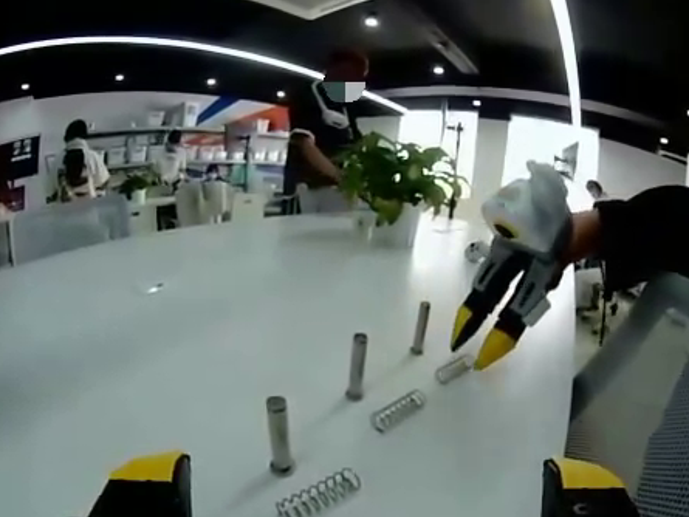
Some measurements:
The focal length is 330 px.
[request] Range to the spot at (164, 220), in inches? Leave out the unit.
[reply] 108.7
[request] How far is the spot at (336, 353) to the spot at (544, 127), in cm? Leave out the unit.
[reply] 507.1
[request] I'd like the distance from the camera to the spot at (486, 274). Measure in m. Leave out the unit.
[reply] 0.319
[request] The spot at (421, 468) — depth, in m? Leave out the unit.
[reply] 0.183
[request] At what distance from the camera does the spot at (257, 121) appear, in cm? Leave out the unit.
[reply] 453.2
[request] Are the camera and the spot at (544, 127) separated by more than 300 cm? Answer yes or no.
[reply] yes
